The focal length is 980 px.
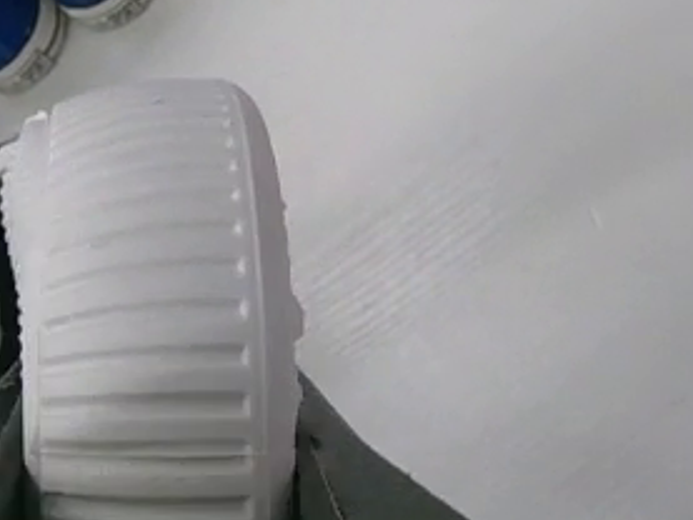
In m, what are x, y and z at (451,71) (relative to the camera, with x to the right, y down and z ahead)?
(0.045, -0.083, 0.443)

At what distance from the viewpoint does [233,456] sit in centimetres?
10.3

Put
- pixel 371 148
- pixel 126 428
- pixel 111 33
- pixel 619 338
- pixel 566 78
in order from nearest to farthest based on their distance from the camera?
pixel 126 428 → pixel 619 338 → pixel 566 78 → pixel 371 148 → pixel 111 33

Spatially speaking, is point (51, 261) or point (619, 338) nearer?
point (51, 261)

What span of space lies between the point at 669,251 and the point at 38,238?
310mm

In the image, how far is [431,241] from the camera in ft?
1.383

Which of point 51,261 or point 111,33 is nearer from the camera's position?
point 51,261

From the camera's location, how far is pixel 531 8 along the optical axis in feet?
1.431

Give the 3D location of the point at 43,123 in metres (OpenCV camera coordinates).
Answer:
(-0.039, -0.018, 0.122)

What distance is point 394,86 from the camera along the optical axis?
454 mm

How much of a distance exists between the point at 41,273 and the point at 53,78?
48.3 cm

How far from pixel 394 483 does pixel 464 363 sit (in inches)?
12.05

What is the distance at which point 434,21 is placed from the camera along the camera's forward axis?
0.455 metres

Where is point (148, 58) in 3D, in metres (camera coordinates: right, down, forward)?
(-0.109, -0.111, 0.528)

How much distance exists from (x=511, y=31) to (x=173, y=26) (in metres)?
0.190

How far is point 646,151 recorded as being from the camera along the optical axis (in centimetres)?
39.6

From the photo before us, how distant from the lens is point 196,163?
115mm

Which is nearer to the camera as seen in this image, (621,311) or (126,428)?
(126,428)

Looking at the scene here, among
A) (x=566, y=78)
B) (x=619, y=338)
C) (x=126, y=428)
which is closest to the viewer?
(x=126, y=428)

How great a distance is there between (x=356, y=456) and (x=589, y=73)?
1.117ft

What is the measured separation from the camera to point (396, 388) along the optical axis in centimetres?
40.7

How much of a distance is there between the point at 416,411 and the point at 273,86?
179 millimetres

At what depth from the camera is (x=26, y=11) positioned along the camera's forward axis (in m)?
0.535
